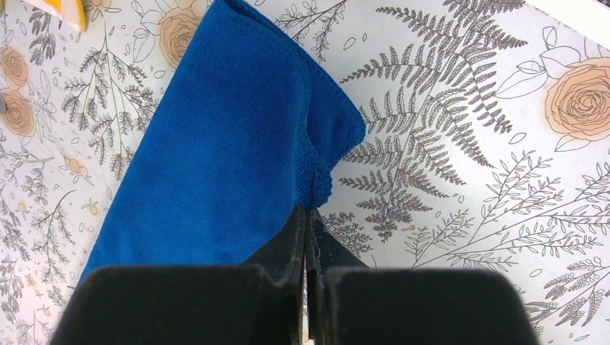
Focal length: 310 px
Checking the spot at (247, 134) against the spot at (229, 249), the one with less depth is the spot at (247, 134).
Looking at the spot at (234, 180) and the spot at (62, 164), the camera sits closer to the spot at (234, 180).
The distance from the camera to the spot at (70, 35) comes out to 22.6 cm.
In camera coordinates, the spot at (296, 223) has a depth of 11.6 cm.
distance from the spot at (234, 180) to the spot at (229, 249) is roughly 6.0 cm
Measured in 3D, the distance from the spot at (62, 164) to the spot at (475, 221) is 33.2 cm.
